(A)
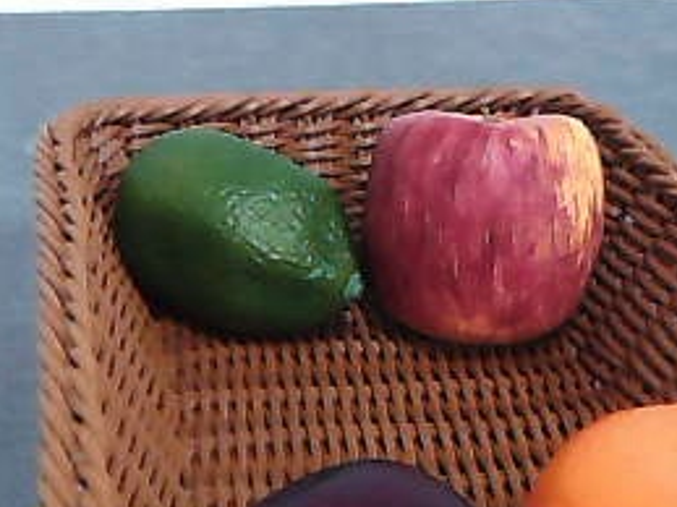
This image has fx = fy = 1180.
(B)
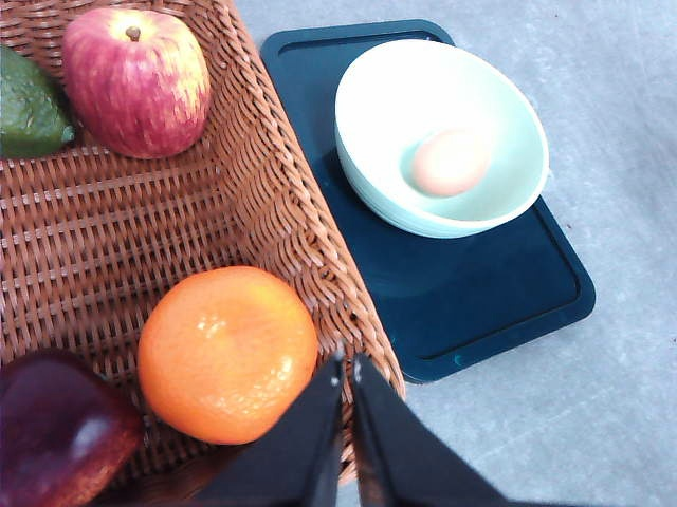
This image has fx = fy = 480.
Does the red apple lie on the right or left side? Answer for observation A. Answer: Right
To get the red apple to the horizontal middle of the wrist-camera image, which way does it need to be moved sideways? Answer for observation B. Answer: Right
